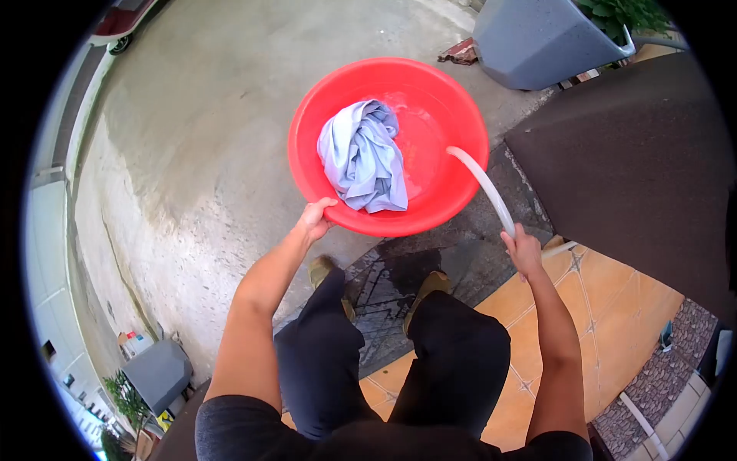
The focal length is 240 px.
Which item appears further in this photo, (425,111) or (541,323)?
(425,111)

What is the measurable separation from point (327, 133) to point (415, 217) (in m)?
0.32

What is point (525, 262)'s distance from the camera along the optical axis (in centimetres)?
42.6

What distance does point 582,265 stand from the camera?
2.456 feet

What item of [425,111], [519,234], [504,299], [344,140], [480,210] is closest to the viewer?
[519,234]

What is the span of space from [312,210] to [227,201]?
1.866 feet

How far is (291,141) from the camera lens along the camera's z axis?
1.678ft

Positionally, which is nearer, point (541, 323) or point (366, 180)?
point (541, 323)

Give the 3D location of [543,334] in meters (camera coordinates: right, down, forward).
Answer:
(0.298, 0.179, 0.342)

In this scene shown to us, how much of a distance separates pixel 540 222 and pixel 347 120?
72.1 cm

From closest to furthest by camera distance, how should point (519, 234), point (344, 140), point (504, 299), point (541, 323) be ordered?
point (541, 323), point (519, 234), point (344, 140), point (504, 299)

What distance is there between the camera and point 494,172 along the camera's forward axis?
2.184 feet

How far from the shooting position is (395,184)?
0.58 m

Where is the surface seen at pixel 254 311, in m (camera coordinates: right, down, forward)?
(-0.186, 0.104, 0.287)

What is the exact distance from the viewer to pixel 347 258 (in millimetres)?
733

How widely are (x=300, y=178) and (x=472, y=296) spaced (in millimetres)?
655

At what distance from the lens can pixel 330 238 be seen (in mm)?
726

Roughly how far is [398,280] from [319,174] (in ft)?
1.33

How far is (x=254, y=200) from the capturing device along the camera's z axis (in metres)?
0.75

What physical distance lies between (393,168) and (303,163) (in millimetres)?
228

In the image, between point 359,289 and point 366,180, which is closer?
point 366,180

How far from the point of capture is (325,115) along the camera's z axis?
57.2cm

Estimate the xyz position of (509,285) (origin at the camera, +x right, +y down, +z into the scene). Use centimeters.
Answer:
(46.1, 17.3, 77.3)
